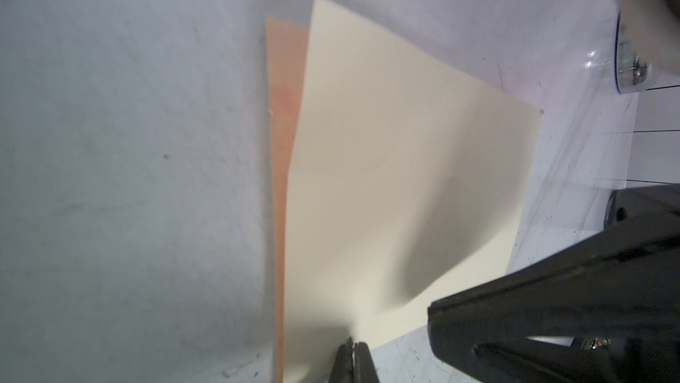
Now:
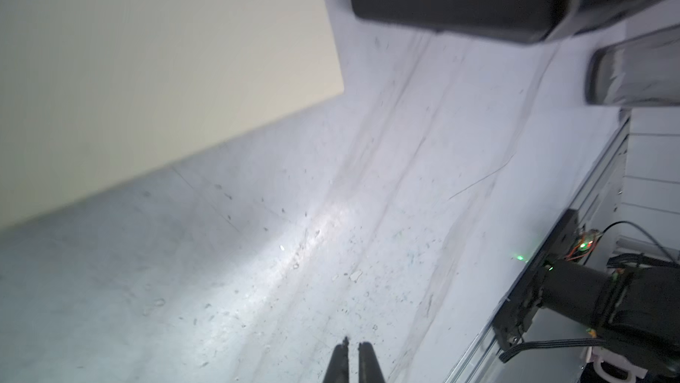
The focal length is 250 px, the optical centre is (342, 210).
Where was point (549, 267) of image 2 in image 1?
moved
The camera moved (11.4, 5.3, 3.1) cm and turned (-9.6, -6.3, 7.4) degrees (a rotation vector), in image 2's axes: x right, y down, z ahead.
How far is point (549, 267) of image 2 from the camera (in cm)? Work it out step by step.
In image 1: it moved, so can't triangulate
Depth by eye ≈ 29.6 cm
